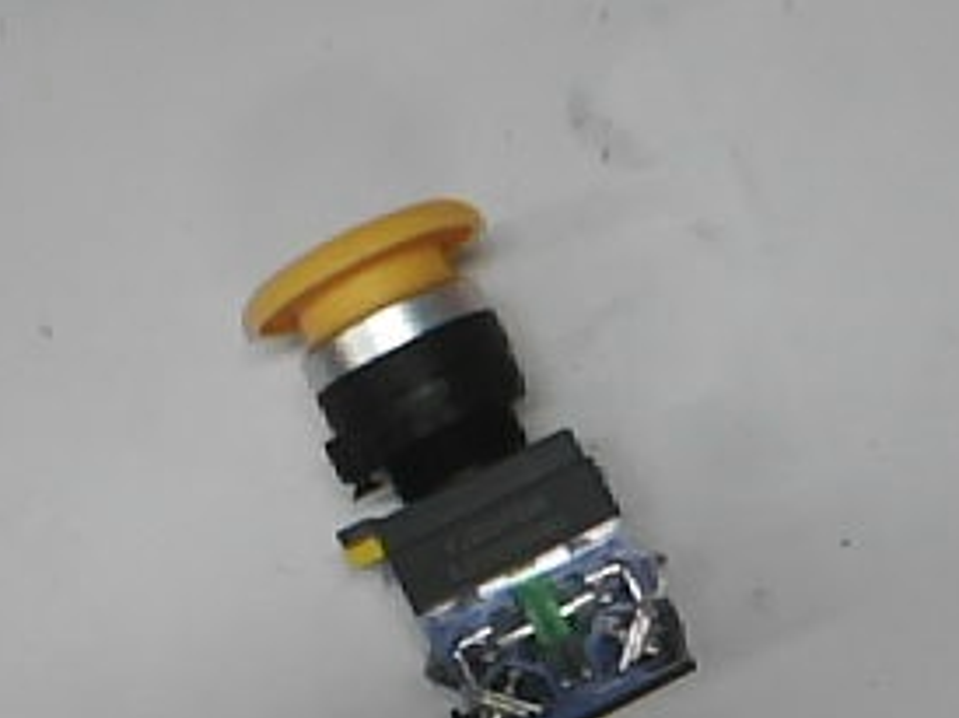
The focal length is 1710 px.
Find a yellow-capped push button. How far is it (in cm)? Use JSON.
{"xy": [397, 253], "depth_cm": 23.9}
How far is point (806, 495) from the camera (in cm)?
27.1
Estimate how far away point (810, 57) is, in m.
0.277
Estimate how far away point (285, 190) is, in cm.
26.9
